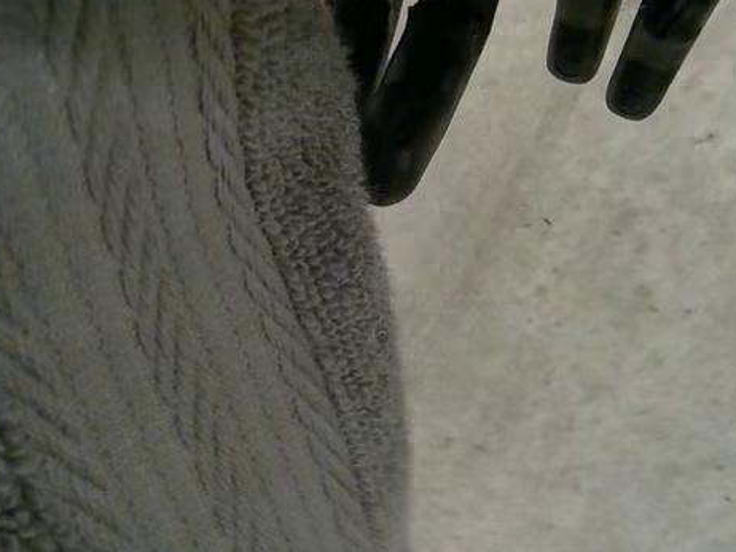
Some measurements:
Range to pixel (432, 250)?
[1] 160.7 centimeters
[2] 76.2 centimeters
2
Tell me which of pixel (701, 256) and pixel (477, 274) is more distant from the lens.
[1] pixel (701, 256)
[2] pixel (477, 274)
2
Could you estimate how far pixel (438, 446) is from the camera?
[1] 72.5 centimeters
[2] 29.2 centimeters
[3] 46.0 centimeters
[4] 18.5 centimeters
1
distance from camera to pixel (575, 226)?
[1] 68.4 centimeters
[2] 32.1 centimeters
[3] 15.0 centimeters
1
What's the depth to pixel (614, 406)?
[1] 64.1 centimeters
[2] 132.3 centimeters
1
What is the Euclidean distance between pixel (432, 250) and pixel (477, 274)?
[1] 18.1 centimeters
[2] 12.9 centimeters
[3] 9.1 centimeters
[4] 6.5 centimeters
4
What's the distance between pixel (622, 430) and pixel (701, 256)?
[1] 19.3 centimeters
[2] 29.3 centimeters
1
